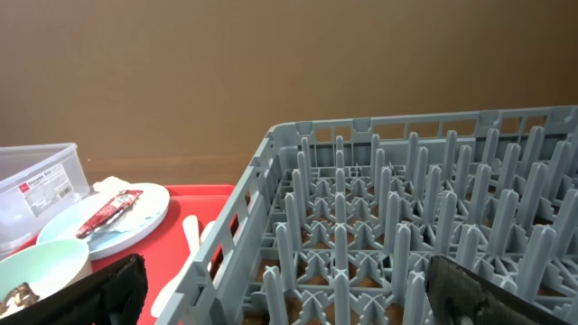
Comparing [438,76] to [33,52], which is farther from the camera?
[33,52]

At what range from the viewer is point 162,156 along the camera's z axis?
0.701 m

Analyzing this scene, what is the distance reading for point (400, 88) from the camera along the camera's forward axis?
55.8 cm

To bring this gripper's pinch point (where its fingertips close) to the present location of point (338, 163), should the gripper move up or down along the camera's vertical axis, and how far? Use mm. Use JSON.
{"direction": "up", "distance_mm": 32}

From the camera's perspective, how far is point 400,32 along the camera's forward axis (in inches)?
20.37

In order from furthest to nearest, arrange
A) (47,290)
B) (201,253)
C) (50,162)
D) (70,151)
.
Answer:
1. (70,151)
2. (50,162)
3. (47,290)
4. (201,253)

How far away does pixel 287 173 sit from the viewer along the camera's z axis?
51.8 cm

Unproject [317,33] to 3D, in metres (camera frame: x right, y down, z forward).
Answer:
(0.058, -0.235, 0.537)

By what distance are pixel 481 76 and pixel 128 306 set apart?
631mm

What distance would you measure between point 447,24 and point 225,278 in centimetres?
53.5

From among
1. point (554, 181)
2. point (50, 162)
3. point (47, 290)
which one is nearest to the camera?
point (47, 290)

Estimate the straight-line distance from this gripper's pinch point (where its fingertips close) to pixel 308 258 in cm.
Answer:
24.0

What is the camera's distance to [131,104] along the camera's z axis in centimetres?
65.3

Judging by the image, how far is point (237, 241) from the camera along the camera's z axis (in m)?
0.300

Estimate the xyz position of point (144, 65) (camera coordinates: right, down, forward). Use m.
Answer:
(-0.295, -0.202, 0.609)

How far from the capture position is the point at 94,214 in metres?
0.424

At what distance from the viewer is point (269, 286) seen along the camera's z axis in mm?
231

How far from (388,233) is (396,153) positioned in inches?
7.81

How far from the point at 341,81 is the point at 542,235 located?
0.412m

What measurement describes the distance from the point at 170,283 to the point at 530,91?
2.178ft

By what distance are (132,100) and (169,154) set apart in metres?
0.144

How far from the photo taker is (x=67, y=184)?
1.655ft

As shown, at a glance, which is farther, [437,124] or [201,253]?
[437,124]

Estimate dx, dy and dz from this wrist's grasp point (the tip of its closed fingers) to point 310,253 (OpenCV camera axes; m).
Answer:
(0.026, 0.065, 0.225)

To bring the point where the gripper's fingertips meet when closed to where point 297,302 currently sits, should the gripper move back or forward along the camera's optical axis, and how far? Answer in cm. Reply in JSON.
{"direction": "forward", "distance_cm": 19.3}

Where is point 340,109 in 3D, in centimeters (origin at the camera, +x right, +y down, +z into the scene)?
(11.1, -10.5, 59.1)
